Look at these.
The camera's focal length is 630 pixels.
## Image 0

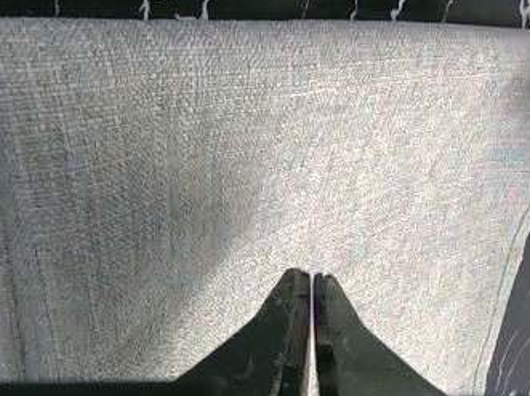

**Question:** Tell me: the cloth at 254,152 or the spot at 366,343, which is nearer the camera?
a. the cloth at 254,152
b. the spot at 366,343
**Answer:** b

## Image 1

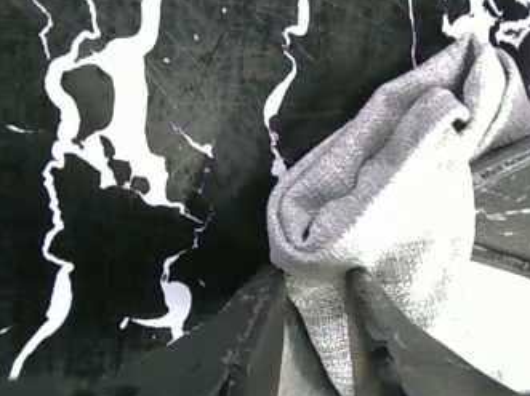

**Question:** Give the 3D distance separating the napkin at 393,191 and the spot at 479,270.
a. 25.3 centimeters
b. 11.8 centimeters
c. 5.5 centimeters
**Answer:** c

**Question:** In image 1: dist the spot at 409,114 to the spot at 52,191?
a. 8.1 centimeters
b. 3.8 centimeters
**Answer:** a

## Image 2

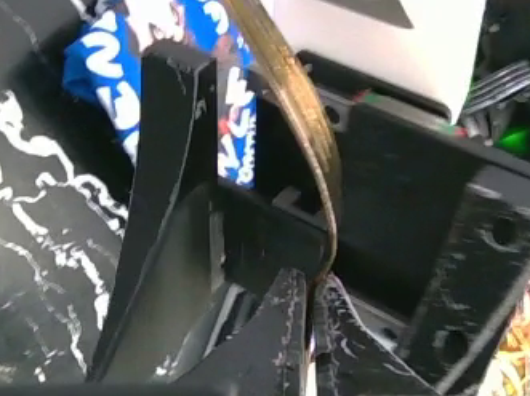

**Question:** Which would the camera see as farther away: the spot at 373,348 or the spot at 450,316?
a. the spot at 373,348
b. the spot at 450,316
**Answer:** b

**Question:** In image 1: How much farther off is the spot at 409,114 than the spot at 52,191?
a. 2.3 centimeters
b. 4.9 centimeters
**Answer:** a

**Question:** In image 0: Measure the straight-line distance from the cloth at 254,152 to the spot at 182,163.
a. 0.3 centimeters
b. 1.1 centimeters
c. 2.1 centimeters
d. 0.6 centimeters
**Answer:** c

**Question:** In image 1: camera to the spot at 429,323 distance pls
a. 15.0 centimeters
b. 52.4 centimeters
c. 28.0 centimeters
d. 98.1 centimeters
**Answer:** a

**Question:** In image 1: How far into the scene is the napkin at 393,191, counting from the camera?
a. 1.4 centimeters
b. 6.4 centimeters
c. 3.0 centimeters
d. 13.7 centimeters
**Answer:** d

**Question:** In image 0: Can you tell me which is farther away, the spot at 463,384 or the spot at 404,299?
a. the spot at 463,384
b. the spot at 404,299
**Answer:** a

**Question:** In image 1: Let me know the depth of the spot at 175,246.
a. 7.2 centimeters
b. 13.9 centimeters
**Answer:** b

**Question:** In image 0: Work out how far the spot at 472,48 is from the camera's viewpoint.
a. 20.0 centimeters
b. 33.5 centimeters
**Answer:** a

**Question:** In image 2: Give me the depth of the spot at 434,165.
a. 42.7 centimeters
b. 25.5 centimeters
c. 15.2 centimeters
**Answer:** c

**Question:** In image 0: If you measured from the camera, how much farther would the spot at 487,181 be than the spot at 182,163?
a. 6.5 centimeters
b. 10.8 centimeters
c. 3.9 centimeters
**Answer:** b

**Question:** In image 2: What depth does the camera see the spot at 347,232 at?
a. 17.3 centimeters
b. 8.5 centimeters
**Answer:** a

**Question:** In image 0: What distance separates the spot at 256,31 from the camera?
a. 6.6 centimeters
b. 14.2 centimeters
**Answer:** b

